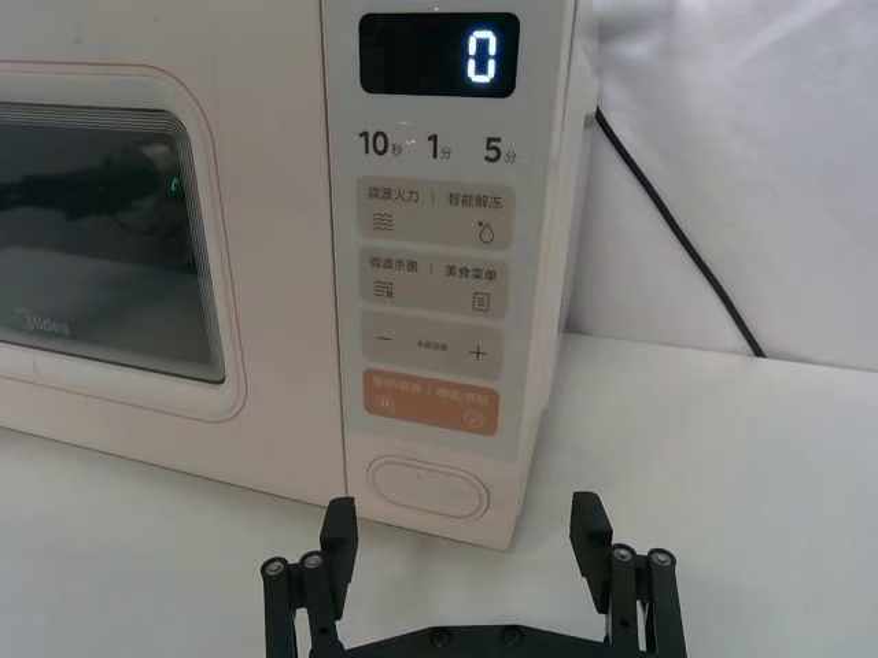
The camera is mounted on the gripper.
<question>what is distance of the button to the camera
(Unit: millimetres) Tell me briefly.</question>
<answer>The button sits about 246 millimeters away.</answer>
<question>Estimate the actual length of the orange key. (Unit: millimetres) Tell me briefly.</question>
<answer>About 59 millimeters, I think.</answer>
<question>How long is the button in millimetres? Tell me briefly.</question>
<answer>57 millimeters or so.</answer>
